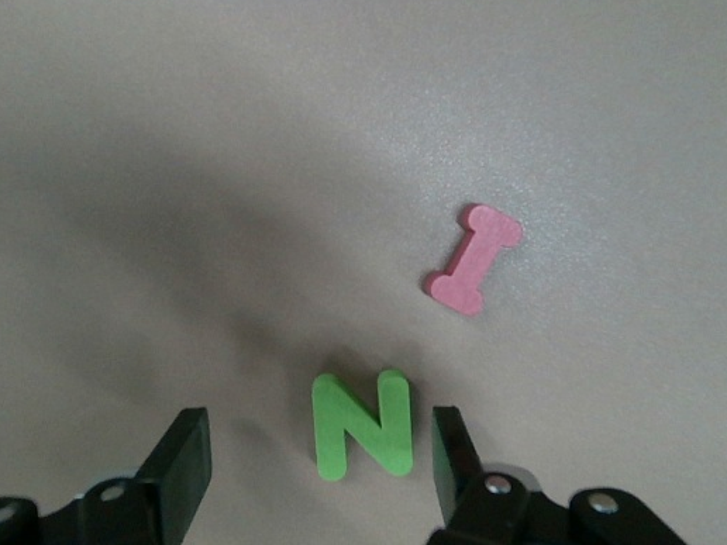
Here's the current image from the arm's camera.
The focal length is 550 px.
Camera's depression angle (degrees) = 81
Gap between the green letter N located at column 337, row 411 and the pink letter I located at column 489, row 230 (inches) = 0.9
